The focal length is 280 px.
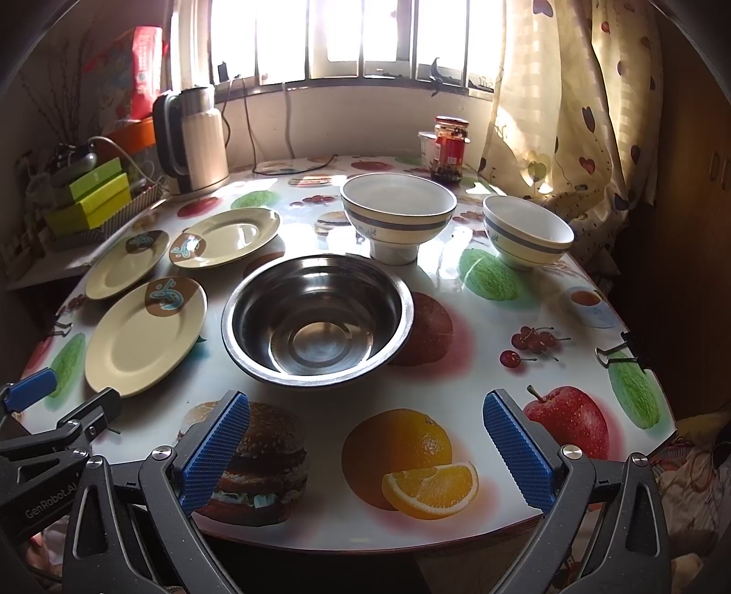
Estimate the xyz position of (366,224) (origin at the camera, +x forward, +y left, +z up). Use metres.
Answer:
(0.235, -0.001, 0.074)

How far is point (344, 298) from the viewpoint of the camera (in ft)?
0.738

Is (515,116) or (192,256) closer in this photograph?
(192,256)

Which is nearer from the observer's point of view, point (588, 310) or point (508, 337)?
point (508, 337)

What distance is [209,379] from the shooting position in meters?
0.181

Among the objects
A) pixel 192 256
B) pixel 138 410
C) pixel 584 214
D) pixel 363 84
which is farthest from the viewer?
pixel 363 84

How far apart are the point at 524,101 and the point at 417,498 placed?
75.1 cm

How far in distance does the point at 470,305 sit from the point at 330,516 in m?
0.202

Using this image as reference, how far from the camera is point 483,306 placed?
242 millimetres

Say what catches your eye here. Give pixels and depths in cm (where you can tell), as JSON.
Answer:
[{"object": "red jar", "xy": [449, 149], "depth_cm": 45.3}, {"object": "steel bowl", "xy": [318, 315], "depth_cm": 22.3}, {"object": "electric kettle", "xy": [197, 137], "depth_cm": 39.6}, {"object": "curtain", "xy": [570, 114]}, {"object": "table", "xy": [456, 379], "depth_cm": 18.6}, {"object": "large bowl", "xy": [397, 215], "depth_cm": 21.6}]

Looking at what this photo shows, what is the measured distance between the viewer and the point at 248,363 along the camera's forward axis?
14.8 cm

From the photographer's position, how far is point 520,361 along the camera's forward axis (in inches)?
7.68

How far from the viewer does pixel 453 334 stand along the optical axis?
21.7 cm

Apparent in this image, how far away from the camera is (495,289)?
0.262 meters

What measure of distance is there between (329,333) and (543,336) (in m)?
0.187

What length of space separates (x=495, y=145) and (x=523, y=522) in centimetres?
74.1

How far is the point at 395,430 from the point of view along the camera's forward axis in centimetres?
16.0

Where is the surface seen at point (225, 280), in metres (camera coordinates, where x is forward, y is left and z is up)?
(0.266, 0.145, 0.031)
